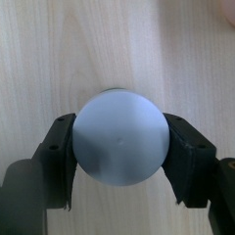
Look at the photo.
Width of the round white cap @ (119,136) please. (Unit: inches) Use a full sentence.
Measured across, the round white cap @ (119,136) comes to 1.3 inches.

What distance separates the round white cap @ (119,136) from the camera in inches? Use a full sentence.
From the lens, the round white cap @ (119,136) is about 2.9 inches away.

